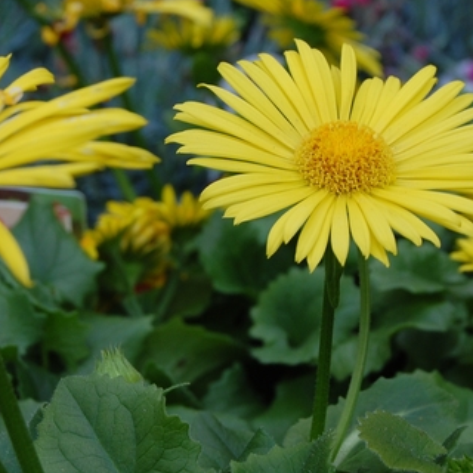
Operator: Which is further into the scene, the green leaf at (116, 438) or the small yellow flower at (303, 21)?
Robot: small yellow flower
